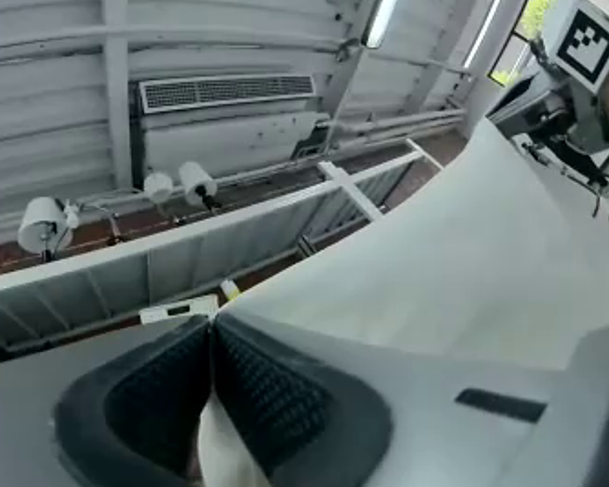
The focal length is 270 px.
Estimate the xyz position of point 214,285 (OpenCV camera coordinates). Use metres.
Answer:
(-0.477, 0.242, 1.467)

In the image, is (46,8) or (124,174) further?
(124,174)

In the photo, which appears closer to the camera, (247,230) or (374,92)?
(247,230)

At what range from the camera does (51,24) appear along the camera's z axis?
0.613 meters

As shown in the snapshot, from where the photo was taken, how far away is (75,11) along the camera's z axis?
0.651 meters

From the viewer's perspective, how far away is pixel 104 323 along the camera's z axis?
3.581 feet

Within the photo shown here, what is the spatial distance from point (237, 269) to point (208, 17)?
1.460 meters

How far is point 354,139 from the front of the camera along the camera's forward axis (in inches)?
102.09

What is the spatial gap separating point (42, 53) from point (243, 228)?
4.282 ft

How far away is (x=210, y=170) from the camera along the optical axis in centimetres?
172.0

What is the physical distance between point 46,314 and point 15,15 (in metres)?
1.341

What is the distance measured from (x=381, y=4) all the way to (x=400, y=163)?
1023 millimetres

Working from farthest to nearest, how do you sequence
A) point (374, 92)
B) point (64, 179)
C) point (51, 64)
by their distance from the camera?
point (374, 92)
point (64, 179)
point (51, 64)

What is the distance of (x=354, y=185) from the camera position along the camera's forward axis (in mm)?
1418

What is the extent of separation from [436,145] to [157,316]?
451.4 centimetres

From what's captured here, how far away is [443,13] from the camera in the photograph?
2.558 m

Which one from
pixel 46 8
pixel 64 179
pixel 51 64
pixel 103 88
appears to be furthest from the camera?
pixel 64 179

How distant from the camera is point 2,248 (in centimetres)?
97.5

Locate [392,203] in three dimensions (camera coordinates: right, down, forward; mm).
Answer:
(810, -343, 2589)

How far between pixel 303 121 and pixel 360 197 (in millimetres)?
929

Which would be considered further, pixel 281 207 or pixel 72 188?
pixel 72 188

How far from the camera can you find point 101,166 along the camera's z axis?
4.651ft

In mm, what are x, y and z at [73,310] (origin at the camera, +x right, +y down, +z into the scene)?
(-911, 336, 886)
